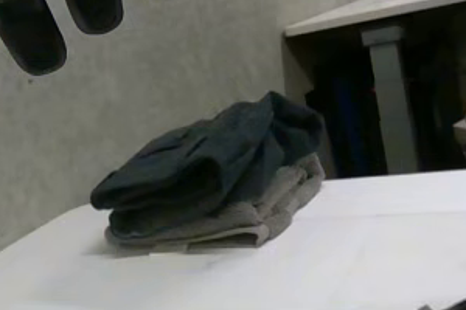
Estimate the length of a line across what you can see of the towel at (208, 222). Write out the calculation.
True size ≈ 23.6 cm
Opposite edges: (132, 246), (319, 189)
Size in pixels = √((319 − 132)² + (246 − 189)²) = 195 px
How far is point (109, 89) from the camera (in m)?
1.087
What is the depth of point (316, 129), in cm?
72.7
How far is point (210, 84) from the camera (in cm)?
140.0
